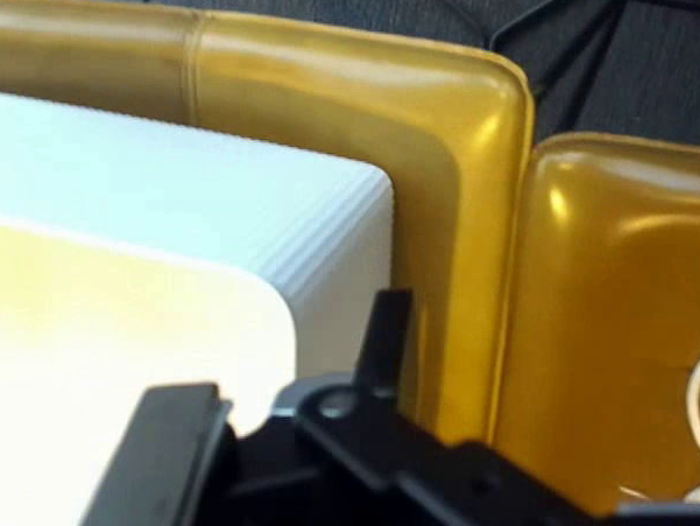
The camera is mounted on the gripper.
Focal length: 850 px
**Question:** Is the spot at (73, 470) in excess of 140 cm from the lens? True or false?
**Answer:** false

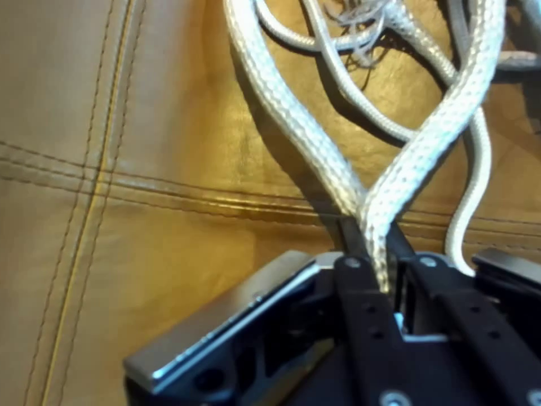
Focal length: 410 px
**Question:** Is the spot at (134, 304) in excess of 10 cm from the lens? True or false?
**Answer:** true

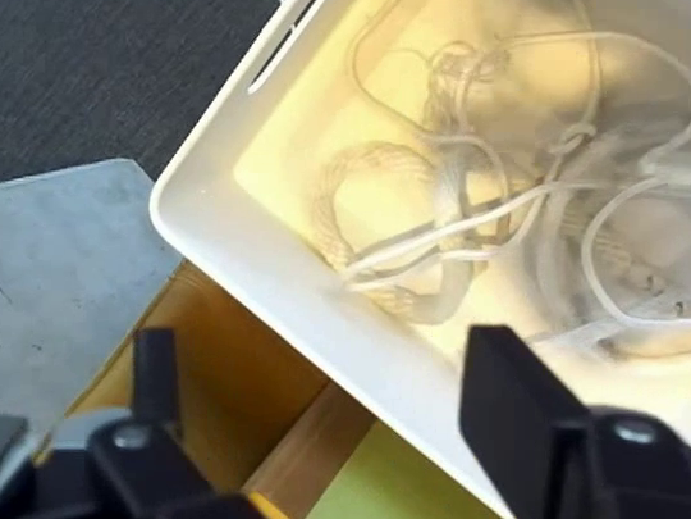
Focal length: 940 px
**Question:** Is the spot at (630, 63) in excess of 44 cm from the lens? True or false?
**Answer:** true

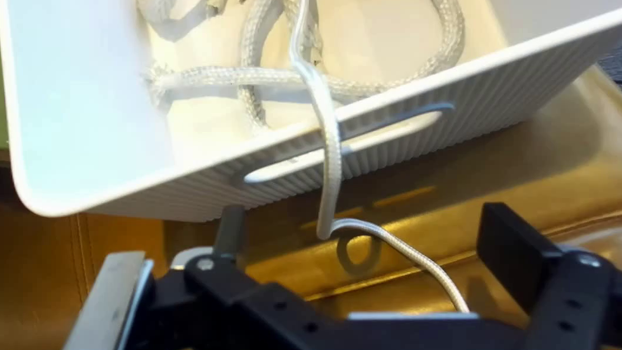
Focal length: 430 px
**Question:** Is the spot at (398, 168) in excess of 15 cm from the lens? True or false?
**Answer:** true

